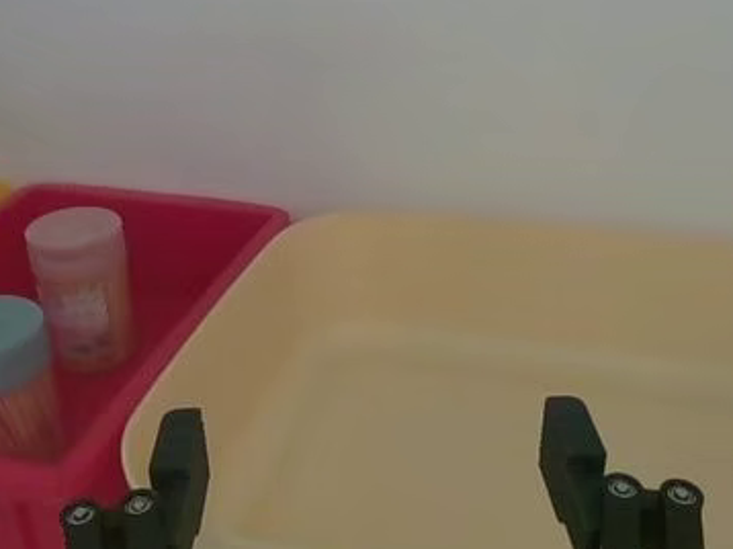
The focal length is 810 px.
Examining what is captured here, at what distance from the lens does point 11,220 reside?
481 millimetres

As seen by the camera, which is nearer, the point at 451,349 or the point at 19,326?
the point at 19,326

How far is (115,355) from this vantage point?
0.442 meters

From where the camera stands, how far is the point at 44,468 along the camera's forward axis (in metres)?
0.280

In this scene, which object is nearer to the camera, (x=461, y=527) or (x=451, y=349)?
(x=461, y=527)

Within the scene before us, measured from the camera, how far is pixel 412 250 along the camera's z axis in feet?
1.499

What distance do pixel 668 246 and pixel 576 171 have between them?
6.1cm

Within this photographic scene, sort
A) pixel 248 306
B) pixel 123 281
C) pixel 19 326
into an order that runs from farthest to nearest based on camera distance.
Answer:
pixel 123 281 → pixel 248 306 → pixel 19 326

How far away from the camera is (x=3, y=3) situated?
47.3cm

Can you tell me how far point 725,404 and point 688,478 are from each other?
0.203 feet

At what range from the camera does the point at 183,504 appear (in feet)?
0.490

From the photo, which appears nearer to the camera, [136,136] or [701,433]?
[701,433]

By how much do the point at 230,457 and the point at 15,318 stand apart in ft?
0.377

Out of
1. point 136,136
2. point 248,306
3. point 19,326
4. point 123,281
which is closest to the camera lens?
point 19,326

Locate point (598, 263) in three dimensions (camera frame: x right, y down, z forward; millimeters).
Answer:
(124, -6, 434)

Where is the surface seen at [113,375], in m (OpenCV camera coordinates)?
(-0.140, 0.056, 0.442)

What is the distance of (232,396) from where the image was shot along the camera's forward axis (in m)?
0.375

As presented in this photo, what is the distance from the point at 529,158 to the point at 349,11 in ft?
0.409

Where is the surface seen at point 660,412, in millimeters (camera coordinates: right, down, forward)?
(152, 71, 423)

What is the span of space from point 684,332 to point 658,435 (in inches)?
2.44

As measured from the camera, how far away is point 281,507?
0.370m

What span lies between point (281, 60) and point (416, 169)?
0.320 feet

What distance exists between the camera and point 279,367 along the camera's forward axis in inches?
16.83
